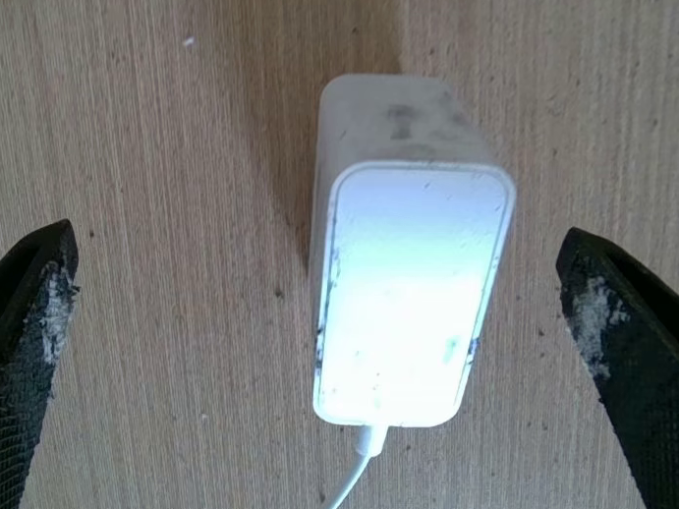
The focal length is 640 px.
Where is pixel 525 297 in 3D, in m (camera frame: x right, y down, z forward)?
(0.049, 0.012, 0.178)

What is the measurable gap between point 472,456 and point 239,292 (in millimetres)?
86

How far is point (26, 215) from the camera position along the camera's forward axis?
16.3 cm

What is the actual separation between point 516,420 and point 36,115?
0.158 metres

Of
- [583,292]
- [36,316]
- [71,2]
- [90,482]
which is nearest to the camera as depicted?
[36,316]

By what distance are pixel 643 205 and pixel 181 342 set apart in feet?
0.417

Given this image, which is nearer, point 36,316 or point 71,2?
point 36,316

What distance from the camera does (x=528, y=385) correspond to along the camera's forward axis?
0.618 ft

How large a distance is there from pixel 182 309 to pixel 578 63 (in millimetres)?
118

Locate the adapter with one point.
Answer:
(411,294)

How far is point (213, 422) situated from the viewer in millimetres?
186

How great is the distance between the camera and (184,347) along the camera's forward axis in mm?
177

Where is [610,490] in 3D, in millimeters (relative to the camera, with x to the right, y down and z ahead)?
(81, 72, 200)

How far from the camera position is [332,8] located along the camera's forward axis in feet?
0.503

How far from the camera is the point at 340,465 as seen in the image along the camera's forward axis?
0.192 m

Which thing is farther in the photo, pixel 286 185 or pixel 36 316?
pixel 286 185

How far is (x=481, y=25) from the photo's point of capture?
0.157 metres

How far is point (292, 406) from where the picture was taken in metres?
0.186
